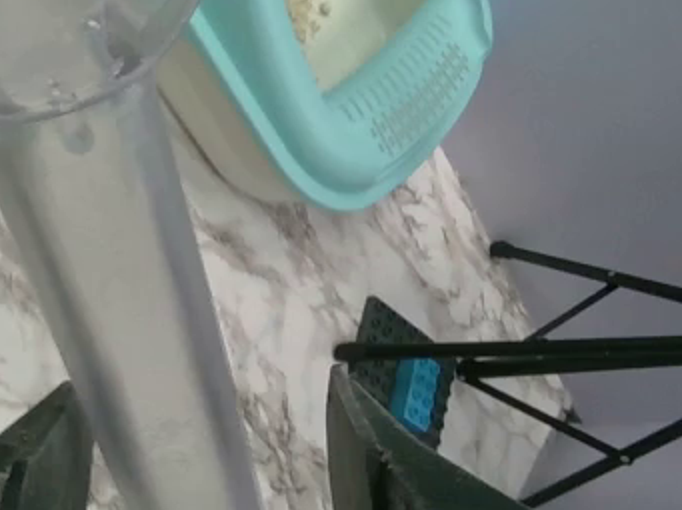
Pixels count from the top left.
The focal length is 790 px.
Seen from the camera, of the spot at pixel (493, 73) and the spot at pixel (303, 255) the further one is the spot at pixel (493, 73).
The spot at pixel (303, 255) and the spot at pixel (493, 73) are 266mm apart.
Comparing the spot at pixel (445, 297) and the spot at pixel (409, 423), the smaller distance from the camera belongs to the spot at pixel (409, 423).
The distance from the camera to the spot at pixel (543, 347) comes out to 621mm.
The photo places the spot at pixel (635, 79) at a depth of 708mm.
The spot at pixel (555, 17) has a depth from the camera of 710mm.
